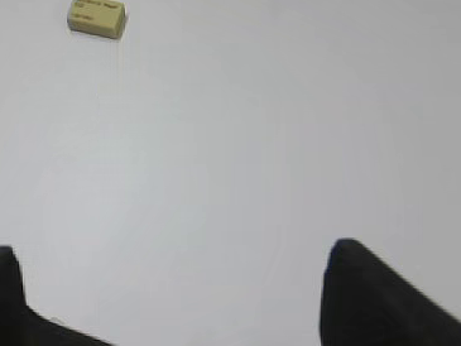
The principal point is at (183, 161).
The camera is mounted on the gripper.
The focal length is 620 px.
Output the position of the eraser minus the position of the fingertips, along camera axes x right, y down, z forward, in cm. (-5.4, -11.6, 26.0)
